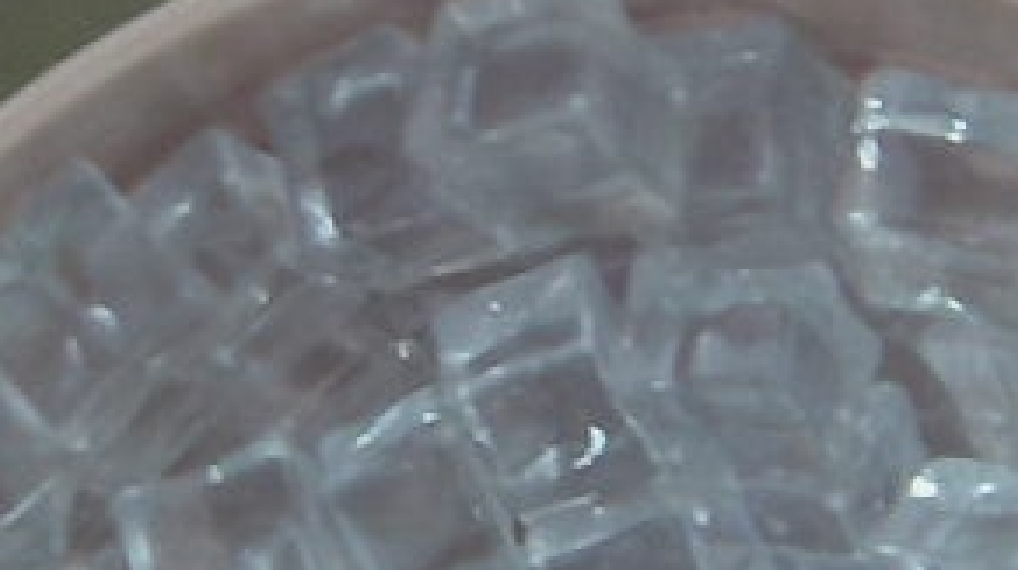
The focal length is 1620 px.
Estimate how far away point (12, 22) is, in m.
0.244
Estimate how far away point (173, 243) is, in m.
0.183
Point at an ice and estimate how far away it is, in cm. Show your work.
Pixel: (543, 124)
Opposite edges: (407, 129), (677, 89)
Size in the image = √((677 - 407)² + (129 - 89)²) = 273 px
True size ≈ 3.0 cm
Depth = focal length · true size / size in the image = 1620 · 3.0 / 273 = 17.8 cm
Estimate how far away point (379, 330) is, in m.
0.199
